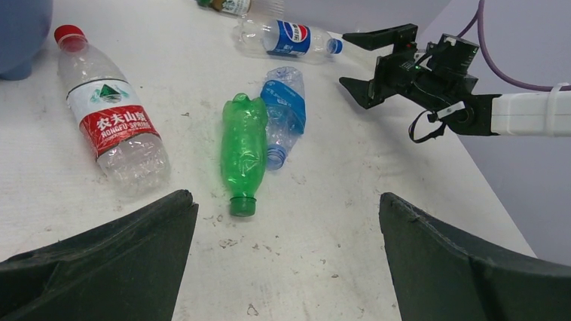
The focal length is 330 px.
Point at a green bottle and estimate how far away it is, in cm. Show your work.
Pixel: (243, 149)
Edges: (242, 216), (244, 94)
Size in the image = sqrt((244 - 242)^2 + (216 - 94)^2) = 122 px
Physical size: about 15.9 cm
Distance from the camera = focal length * physical size / size in the image = 330 * 15.9 / 122 = 43.0 cm
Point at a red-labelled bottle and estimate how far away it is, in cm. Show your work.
Pixel: (121, 136)
Edges: (78, 123), (135, 92)
Size in the image = sqrt((135 - 78)^2 + (123 - 92)^2) = 65 px
Physical size: about 6.9 cm
Distance from the camera = focal length * physical size / size in the image = 330 * 6.9 / 65 = 35.0 cm
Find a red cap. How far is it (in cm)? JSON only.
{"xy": [66, 30], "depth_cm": 38.6}
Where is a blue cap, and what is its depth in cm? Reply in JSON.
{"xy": [334, 45], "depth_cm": 66.8}
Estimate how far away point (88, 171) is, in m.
0.353
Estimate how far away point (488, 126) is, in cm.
44.8
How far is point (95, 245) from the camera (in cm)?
8.3
